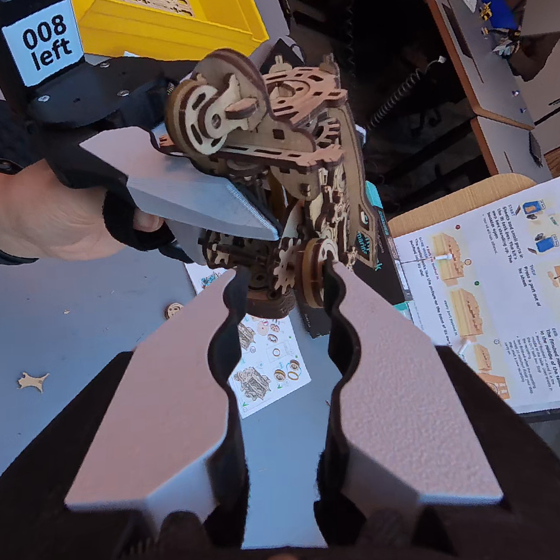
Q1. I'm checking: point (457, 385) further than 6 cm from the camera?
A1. Yes.

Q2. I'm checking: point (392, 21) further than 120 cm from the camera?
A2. Yes.

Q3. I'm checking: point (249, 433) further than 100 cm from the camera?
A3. No.

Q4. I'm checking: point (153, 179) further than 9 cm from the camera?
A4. Yes.

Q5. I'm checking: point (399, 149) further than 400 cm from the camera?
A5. No.

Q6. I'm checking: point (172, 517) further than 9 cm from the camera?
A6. No.

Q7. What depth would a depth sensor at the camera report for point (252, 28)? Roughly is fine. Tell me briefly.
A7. It's roughly 70 cm from the lens.

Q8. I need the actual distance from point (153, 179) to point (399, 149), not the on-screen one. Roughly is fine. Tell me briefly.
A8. Estimated: 286 cm.

